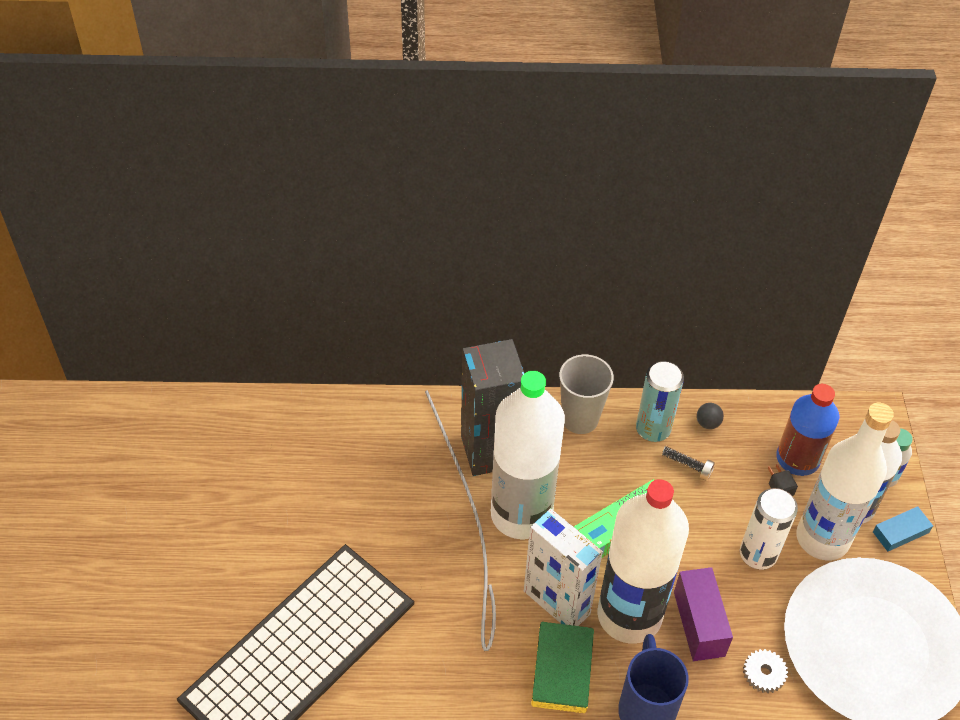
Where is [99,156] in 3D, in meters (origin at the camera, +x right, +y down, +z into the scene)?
(-0.591, -0.316, 1.982)

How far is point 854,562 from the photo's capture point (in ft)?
5.744

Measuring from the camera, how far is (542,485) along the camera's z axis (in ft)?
5.510

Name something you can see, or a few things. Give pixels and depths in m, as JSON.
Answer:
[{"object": "can", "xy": [659, 401], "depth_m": 1.802}, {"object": "cup", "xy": [584, 382], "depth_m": 1.885}]

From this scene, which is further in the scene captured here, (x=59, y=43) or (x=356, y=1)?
(x=356, y=1)

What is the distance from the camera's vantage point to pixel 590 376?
6.146ft

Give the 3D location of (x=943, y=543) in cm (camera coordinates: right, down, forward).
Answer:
(99.9, 39.6, 275.1)

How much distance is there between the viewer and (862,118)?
6.294 feet

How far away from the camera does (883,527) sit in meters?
1.782

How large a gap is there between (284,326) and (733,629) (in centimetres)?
101.3

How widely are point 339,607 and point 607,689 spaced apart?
36.8 cm

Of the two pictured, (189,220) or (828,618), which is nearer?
(828,618)

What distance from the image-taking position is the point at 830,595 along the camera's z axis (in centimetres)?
172.8

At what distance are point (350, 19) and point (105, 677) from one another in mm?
2590

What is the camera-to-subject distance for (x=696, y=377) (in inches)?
95.72

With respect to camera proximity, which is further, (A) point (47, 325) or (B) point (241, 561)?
(A) point (47, 325)

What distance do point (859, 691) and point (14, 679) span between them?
1088mm

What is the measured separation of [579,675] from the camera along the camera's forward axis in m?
1.633
